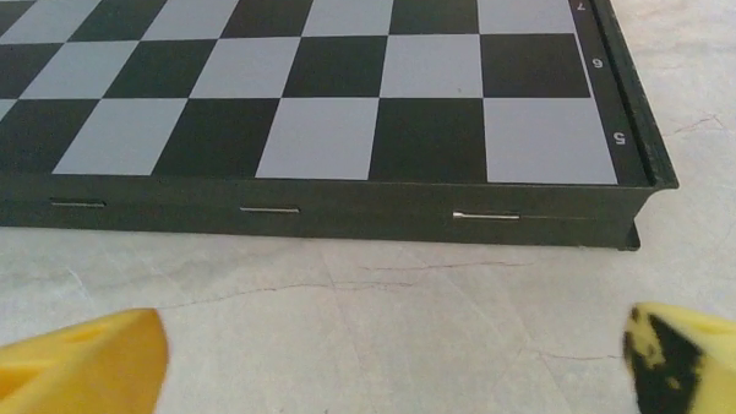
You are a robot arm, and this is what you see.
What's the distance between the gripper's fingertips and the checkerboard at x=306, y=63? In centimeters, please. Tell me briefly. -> The separation between the fingertips and the checkerboard at x=306, y=63 measures 14.0 centimeters.
